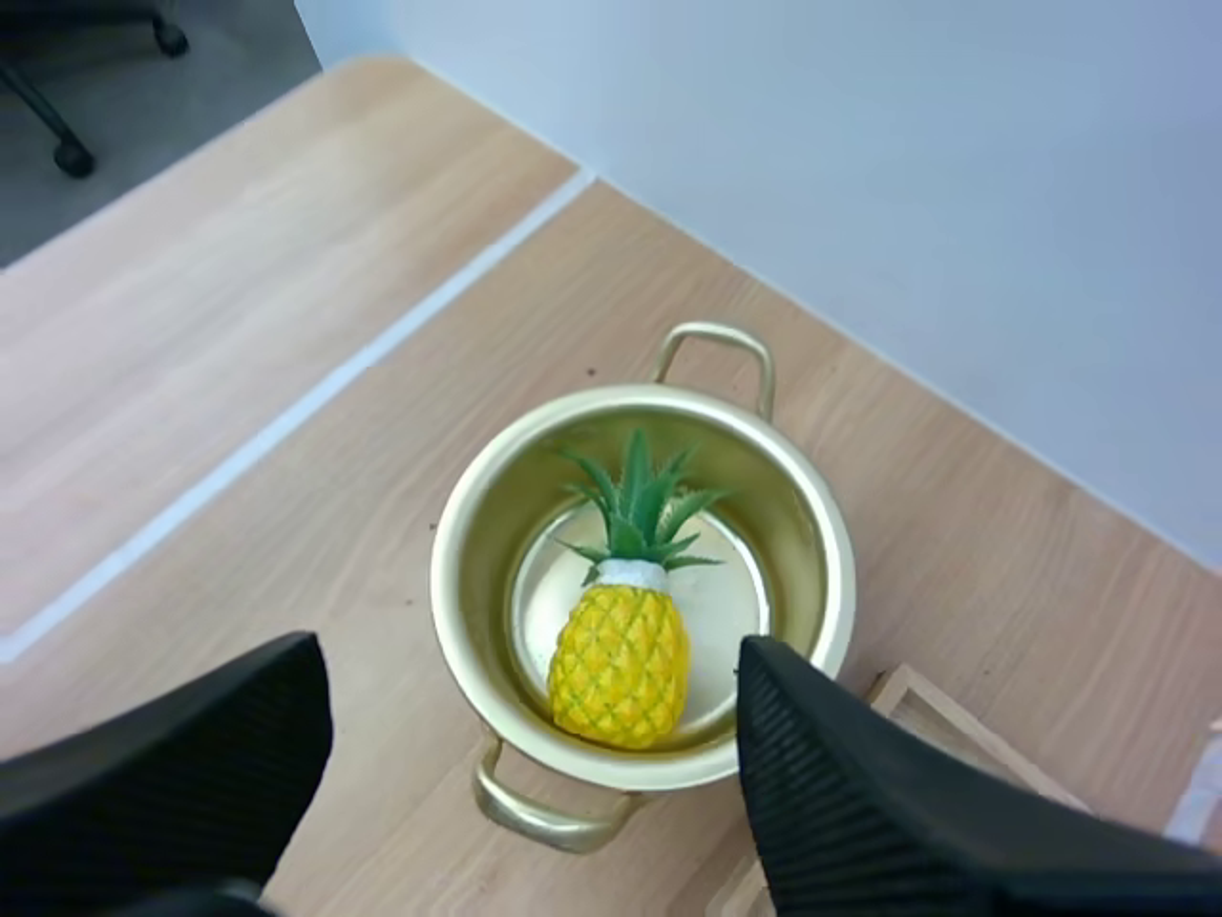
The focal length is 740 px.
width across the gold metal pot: 16.1 cm
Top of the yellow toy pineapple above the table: 6.6 cm
